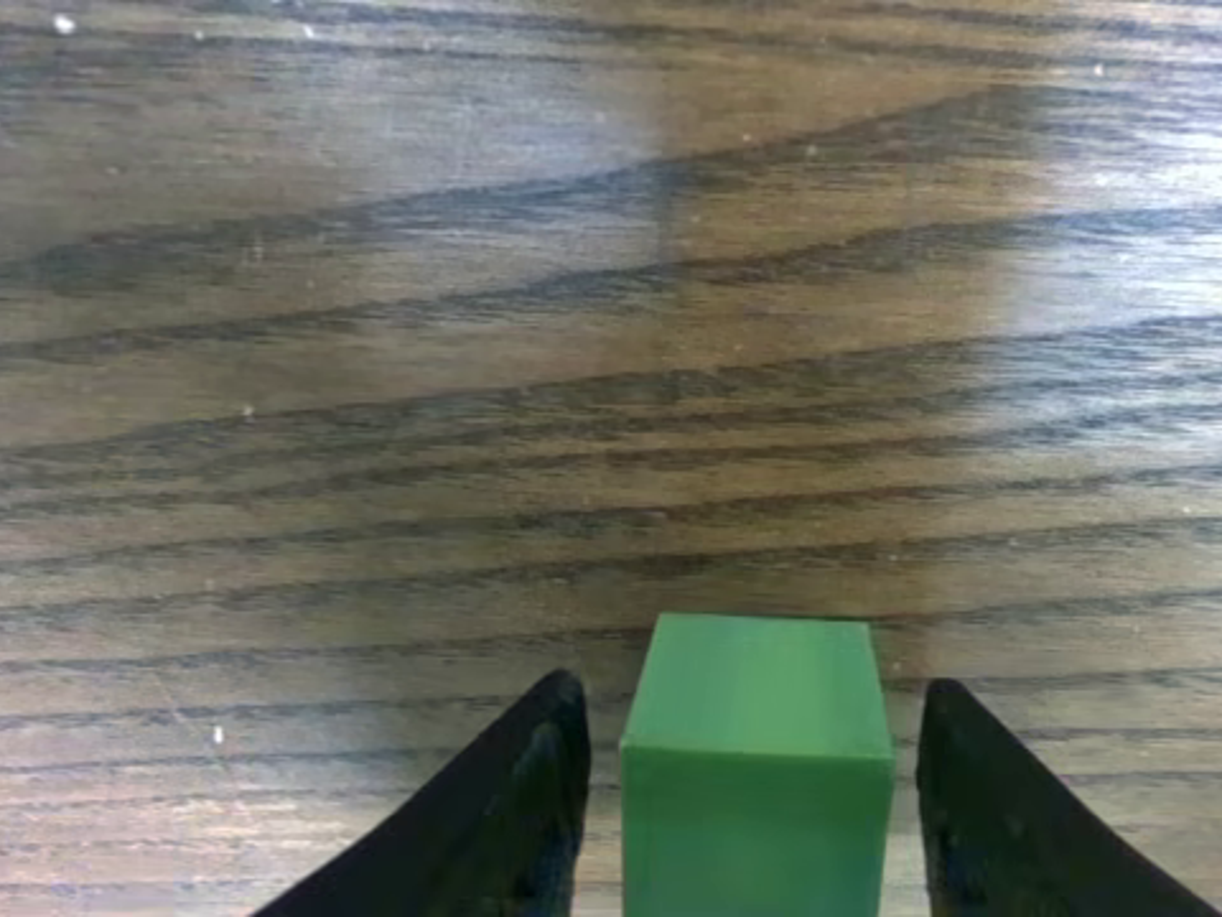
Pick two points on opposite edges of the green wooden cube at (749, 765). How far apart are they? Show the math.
Real size ≈ 2.5 cm
Edge pixels: (622, 765), (892, 765)
Apparent size = 892 - 622 = 270 px
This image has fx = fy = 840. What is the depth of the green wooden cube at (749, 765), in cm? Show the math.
Distance from the camera = focal length * real size / apparent size = 840 * 2.5 / 270 = 7.8 cm
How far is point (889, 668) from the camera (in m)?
0.103
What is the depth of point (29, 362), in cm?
9.5
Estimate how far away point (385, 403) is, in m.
0.095
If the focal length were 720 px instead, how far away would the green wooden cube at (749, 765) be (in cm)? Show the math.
Distance from the camera = focal length * real size / apparent size = 720 * 2.5 / 270 = 6.7 cm
